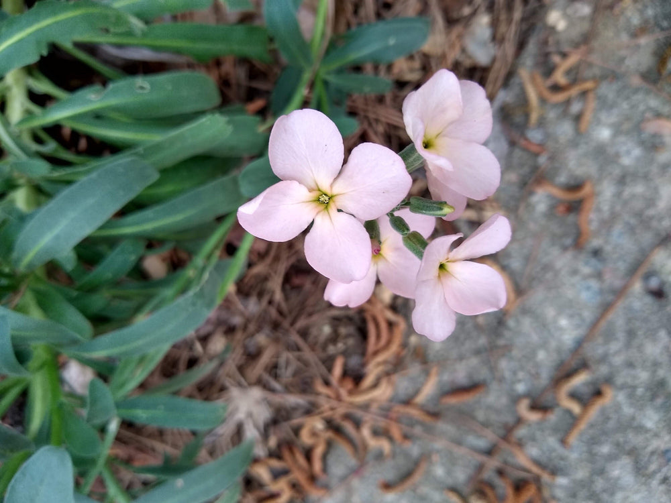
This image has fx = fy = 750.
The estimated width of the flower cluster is 48 mm.
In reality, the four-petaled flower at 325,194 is 33 mm wide.
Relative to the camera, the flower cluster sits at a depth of 142 mm.
